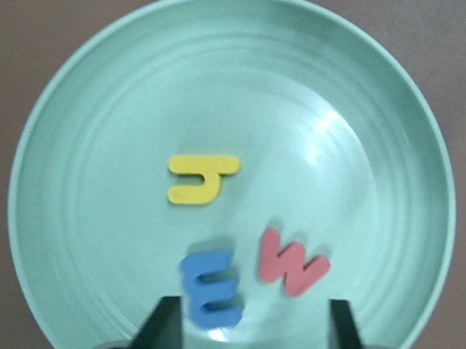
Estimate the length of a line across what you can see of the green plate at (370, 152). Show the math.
Real size ≈ 19.9 cm
Edge pixels: (49, 341), (409, 77)
Apparent size = √((409 - 49)² + (341 - 77)²) = 446 px
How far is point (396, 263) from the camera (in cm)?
21.5
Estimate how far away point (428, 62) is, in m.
0.226
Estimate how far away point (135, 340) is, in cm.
12.7
